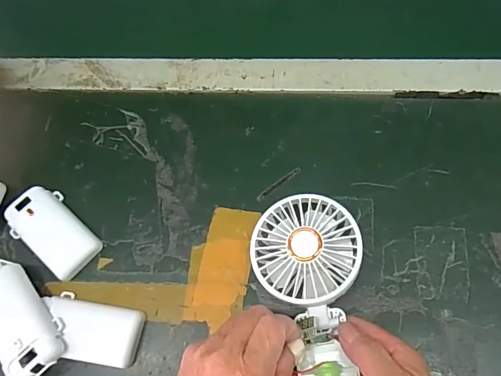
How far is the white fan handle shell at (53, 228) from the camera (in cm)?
37.3
